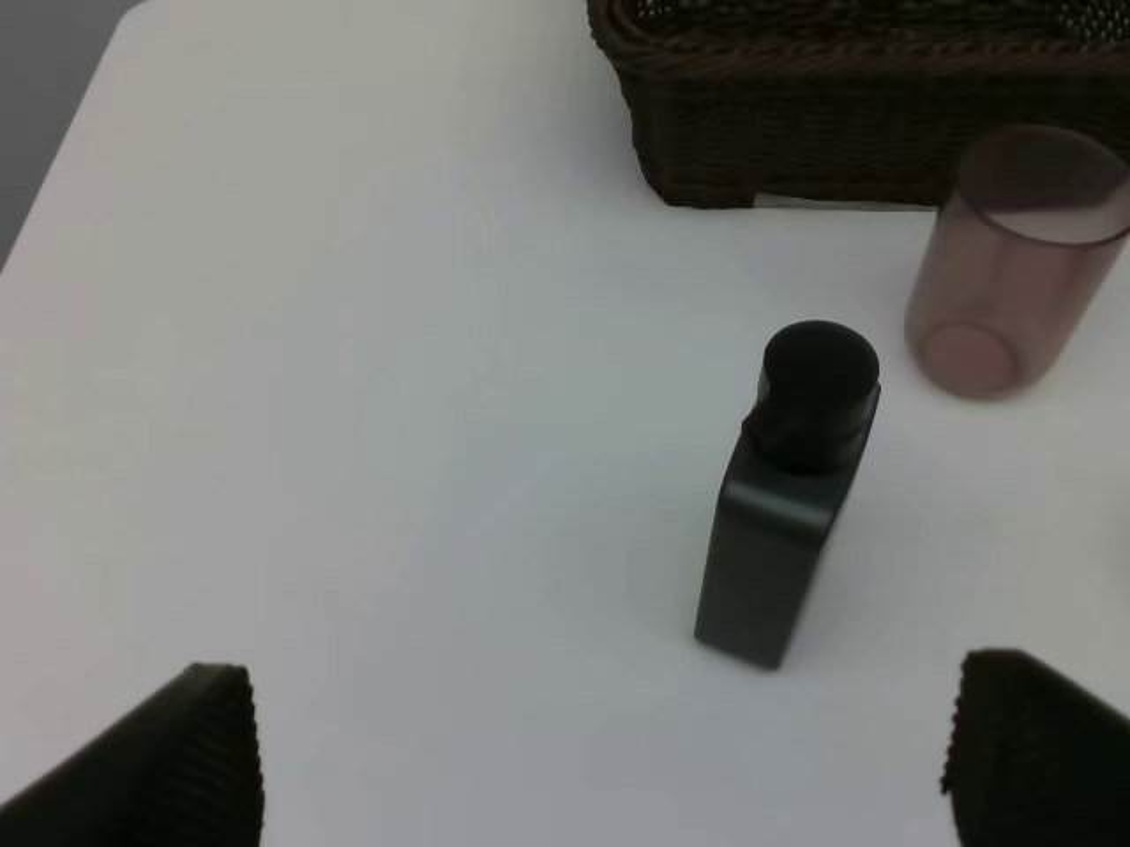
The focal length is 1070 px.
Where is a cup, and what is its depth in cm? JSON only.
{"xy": [1016, 267], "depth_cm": 37.9}
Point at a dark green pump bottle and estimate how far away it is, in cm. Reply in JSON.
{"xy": [786, 528], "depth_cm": 29.9}
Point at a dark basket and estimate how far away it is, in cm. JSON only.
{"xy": [848, 106], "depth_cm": 45.1}
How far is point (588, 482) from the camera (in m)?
0.426
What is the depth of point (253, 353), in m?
0.461
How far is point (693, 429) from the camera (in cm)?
44.0
